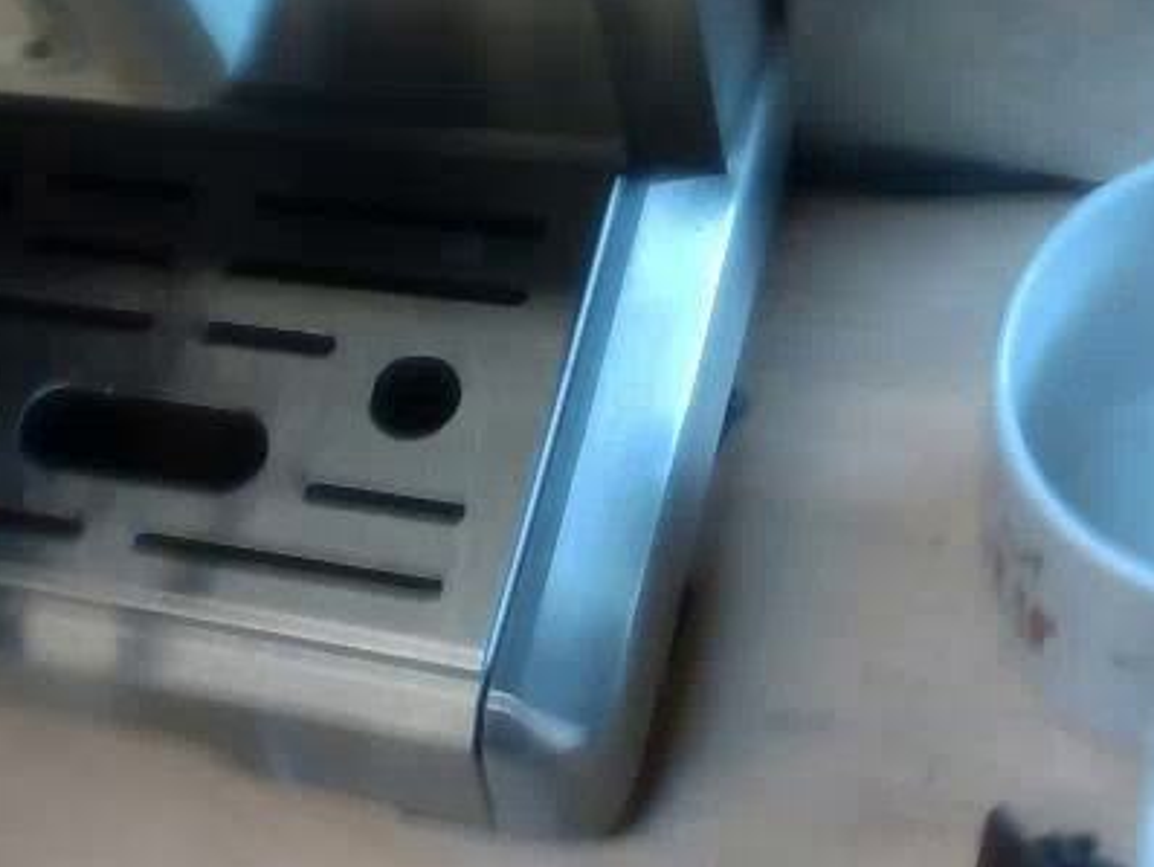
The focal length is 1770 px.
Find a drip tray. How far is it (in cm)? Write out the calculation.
Pixel: (198, 424)
Edge pixels: (52, 673), (108, 116)
Apparent size = sqrt((108 - 52)^2 + (673 - 116)^2) = 560 px
True size: about 12.7 cm
Distance from the camera = focal length * true size / apparent size = 1770 * 12.7 / 560 = 40.1 cm
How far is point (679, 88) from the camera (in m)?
0.34
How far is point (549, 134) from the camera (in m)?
0.36
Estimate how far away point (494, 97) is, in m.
0.36
